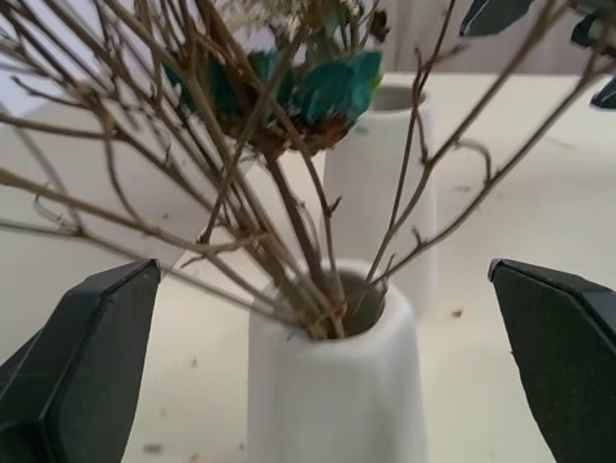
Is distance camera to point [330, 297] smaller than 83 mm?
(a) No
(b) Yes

(a) No

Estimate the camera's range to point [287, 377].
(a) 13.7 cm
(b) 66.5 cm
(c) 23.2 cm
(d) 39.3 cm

(a) 13.7 cm

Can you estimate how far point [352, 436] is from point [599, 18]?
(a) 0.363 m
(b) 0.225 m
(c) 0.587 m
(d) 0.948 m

(b) 0.225 m

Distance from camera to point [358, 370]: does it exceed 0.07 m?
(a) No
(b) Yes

(b) Yes

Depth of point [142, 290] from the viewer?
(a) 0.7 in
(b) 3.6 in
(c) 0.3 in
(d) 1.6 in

(b) 3.6 in

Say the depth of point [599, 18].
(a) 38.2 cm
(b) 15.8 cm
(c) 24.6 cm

(c) 24.6 cm

